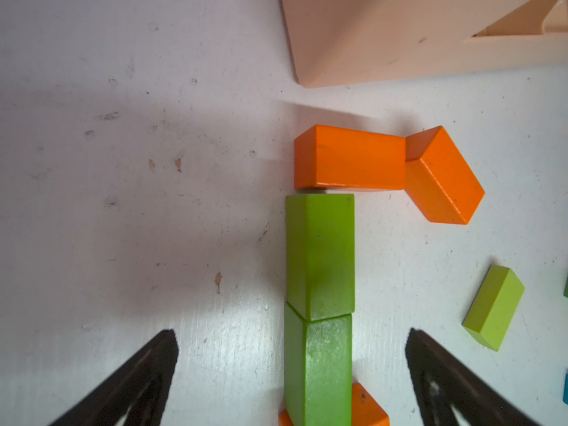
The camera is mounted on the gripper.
Prompt: Camera-to-green blocks at column 319, row 254 range (millimeters)?
Response: Around 120 millimeters.

Prompt: Depth of point column 152, row 353 from the viewer (millimeters)?
Response: Its depth is about 82 millimeters.

Prompt: Measure the straight-line distance from the green blocks at column 319, row 254 to point column 33, row 181. In millimeters, please.
Response: It comes to 132 millimeters.

Prompt: am i right that point column 96, row 141 is further from camera than point column 274, row 43
Reply YES or NO.
Response: NO

Prompt: Does point column 33, row 181 appear closer to the camera than point column 508, row 232 in this picture? Reply YES or NO.
Response: YES

Prompt: What's the camera depth reading for point column 230, row 340 (millimeters)?
Response: 136 millimeters or so.

Prompt: distance from camera to point column 203, row 269 (millimeters)?
Response: 131 millimeters, roughly.

Prompt: How far is point column 152, row 353 to point column 203, row 269 (millimeters)?
Response: I get 51 millimeters.

